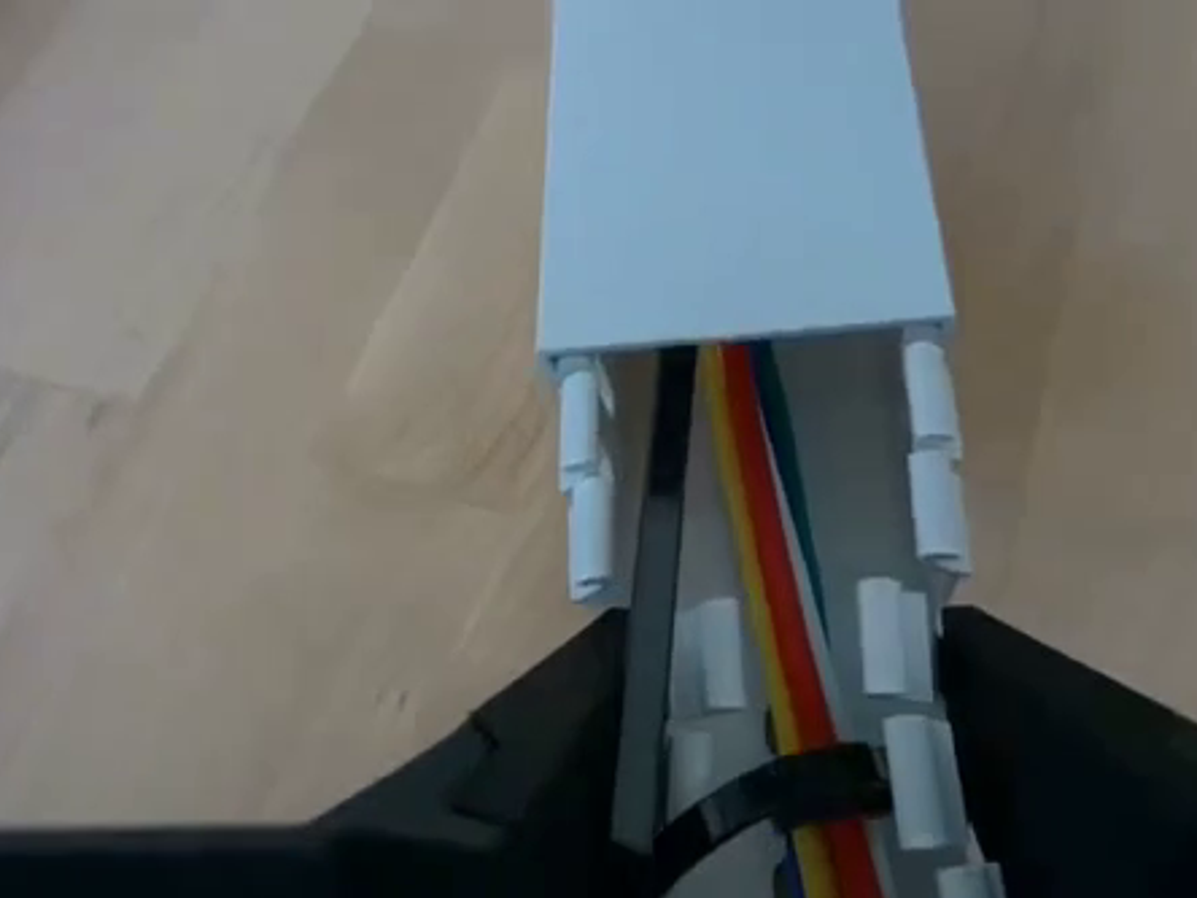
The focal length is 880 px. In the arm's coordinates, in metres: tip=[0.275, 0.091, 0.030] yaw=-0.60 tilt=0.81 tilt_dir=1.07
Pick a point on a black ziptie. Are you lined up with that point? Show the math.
Black ziptie: pixel (772, 791)
Where the gripper would land if lowered vertically: (804, 645)
Error right in the picture ≈ -0.003 m
Error up in the picture ≈ -0.019 m
Picture right, in the arm's axes = (cos(yaw), sin(yaw)) = (cos(-0.60), sin(-0.60)) = (0.825, -0.565)
Picture up, in the arm's axes = (-sin(yaw), cos(yaw)) = (0.565, 0.825)
Move = error right × picture right + error up × picture up = -0.003 × (0.825, -0.565) + (-0.019) × (0.565, 0.825) = (-0.013, -0.014) m
Target = tip + move = (0.275, 0.091) + (-0.013, -0.014) = (0.262, 0.077) m
Distance to move = √((-0.013)² + (-0.014)²) = 0.019 m
Lined up (within 0.02 m)? 0.019 < 0.02, so yes
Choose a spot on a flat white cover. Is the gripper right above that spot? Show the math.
Flat white cover: pixel (745, 163)
Where the gripper would land if lowered vertically: (804, 645)
Error right in the picture ≈ -0.003 m
Error up in the picture ≈ 0.047 m
Picture right, in the arm's axes = (cos(yaw), sin(yaw)) = (cos(-0.60), sin(-0.60)) = (0.825, -0.565)
Picture up, in the arm's axes = (-sin(yaw), cos(yaw)) = (0.565, 0.825)
Move = error right × picture right + error up × picture up = -0.003 × (0.825, -0.565) + 0.047 × (0.565, 0.825) = (0.024, 0.040) m
Target = tip + move = (0.275, 0.091) + (0.024, 0.040) = (0.299, 0.131) m
Distance to move = √(0.024² + 0.040²) = 0.047 m
Lined up (within 0.02 m)? 0.047 ≥ 0.02, so no
